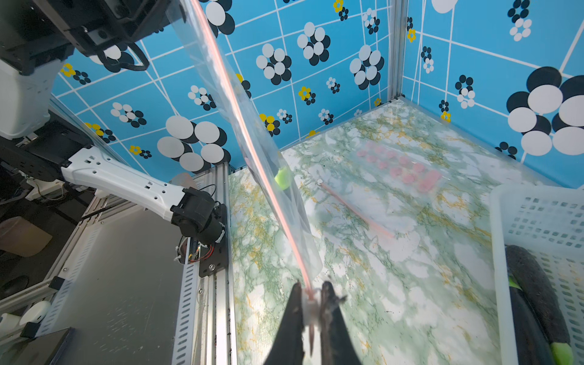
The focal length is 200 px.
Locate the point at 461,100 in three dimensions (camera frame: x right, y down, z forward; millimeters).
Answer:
(450, -209, 582)

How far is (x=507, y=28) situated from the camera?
42.6 cm

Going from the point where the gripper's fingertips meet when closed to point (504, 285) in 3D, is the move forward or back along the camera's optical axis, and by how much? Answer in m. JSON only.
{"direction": "forward", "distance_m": 0.172}

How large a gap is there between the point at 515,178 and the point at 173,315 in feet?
2.682

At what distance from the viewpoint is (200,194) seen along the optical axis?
0.480 meters

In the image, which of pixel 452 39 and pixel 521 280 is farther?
pixel 452 39

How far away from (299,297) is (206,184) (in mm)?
715

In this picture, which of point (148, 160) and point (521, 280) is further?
point (148, 160)

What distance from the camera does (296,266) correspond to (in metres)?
0.448

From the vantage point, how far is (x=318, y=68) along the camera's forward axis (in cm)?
68.7

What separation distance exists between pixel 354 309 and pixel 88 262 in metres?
0.769

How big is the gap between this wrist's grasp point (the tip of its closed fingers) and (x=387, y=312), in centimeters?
34.4

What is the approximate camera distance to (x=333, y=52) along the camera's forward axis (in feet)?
2.205

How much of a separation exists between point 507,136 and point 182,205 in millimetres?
789

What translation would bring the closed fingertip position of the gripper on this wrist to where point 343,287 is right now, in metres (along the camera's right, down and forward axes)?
(0.078, 0.148, 0.303)

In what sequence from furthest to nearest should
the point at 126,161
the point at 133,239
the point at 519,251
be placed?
the point at 126,161 > the point at 133,239 > the point at 519,251

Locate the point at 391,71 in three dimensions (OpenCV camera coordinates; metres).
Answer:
(0.332, -0.378, 0.774)

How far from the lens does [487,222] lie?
41.8 centimetres

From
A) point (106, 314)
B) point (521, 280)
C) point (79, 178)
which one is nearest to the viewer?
point (521, 280)

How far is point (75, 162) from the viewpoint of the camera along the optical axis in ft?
1.216

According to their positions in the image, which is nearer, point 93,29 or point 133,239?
point 93,29

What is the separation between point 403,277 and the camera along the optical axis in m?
0.386

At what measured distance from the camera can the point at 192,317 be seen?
429mm

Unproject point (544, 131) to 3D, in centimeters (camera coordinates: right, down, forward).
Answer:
(51.1, -9.4, 43.0)

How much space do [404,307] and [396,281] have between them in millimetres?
41

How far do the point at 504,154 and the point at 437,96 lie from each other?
0.247 meters

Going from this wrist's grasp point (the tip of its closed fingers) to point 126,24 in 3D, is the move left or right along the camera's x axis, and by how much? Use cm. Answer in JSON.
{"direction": "left", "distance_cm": 15.2}
